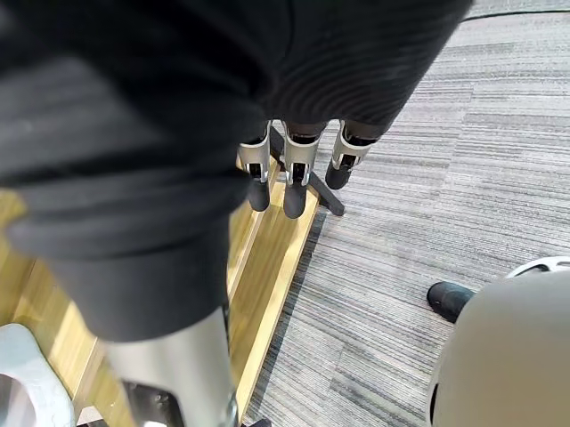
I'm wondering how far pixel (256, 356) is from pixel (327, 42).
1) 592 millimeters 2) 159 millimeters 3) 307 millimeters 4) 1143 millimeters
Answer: 1
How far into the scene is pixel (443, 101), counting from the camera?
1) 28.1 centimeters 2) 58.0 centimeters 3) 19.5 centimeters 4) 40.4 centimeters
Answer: 2
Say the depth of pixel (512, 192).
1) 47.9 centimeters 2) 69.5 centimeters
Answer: 1
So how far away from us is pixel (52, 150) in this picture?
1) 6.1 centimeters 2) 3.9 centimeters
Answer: 2
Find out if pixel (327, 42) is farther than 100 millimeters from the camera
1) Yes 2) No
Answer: 2
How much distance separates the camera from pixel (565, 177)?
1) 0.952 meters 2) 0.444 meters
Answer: 2
